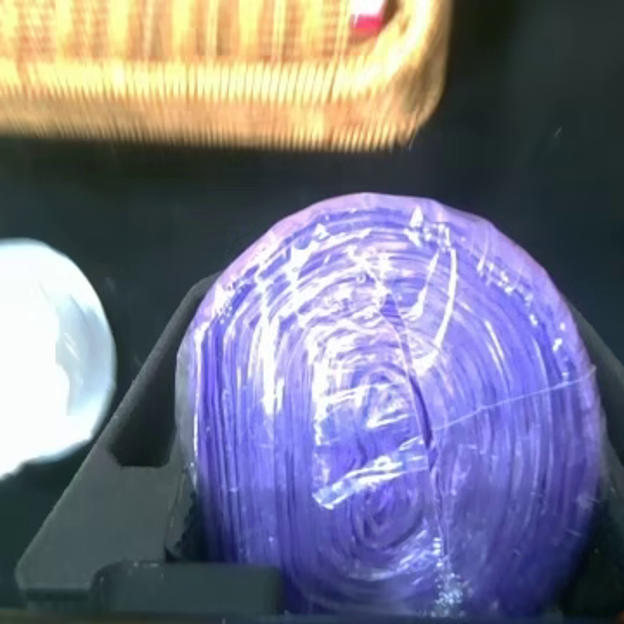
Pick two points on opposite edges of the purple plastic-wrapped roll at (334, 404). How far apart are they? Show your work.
Actual size ≈ 6.6 cm
Edge pixels: (177, 404), (598, 404)
Apparent size = 598 − 177 = 421 px
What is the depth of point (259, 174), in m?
0.24
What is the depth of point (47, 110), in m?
0.22
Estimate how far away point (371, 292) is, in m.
0.09
